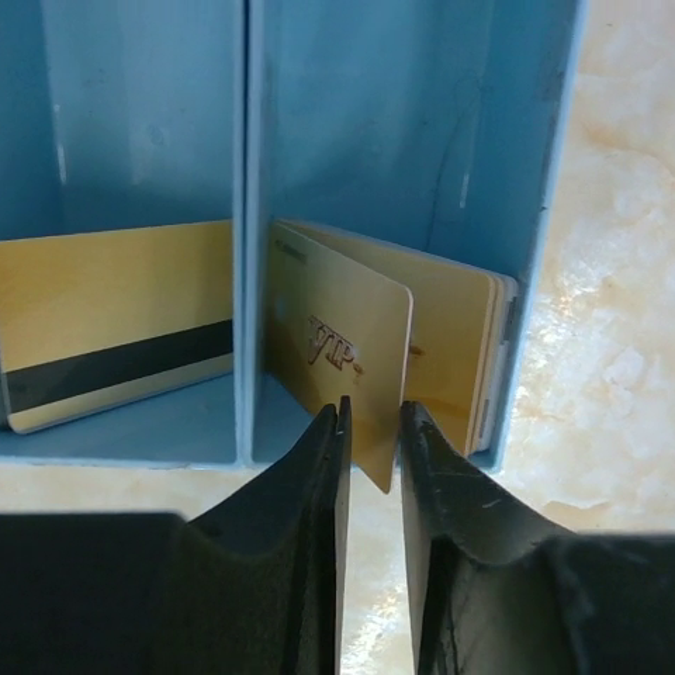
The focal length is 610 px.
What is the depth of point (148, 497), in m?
0.26
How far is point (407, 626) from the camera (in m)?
0.29
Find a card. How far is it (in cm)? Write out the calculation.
Position in the image: (104, 303)
Opposite edges: (101, 232), (119, 403)
Apparent size = √((119 − 101)² + (403 − 232)²) = 172 px
Physical size ≈ 5.3 cm
Distance = focal length × physical size / apparent size = 610 × 5.3 / 172 = 18.8 cm
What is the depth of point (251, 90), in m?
0.14
